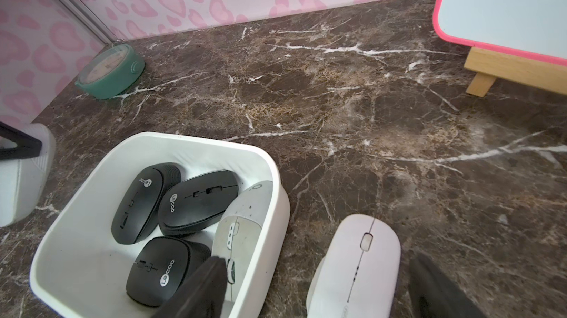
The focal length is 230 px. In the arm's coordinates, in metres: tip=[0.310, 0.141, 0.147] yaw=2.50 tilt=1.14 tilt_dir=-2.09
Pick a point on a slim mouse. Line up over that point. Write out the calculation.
Slim mouse: pixel (354, 273)
Going straight down, the gripper lands at: (350, 298)
Gap right in the picture ≈ 0.004 m
Gap up in the picture ≈ 0.015 m
Picture right, in the arm's axes = (cos(yaw), sin(yaw)) = (cos(2.50), sin(2.50)) = (-0.801, 0.598)
Picture up, in the arm's axes = (-sin(yaw), cos(yaw)) = (-0.598, -0.801)
Move = gap right × picture right + gap up × picture up = 0.004 × (-0.801, 0.598) + 0.015 × (-0.598, -0.801) = (-0.012, -0.010) m
Goal = tip + move = (0.310, 0.141) + (-0.012, -0.010) = (0.298, 0.131) m
Length of the move = √((-0.012)² + (-0.010)²) = 0.016 m
Lined up to begin with (within 0.02 m)? 0.016 < 0.02, so yes
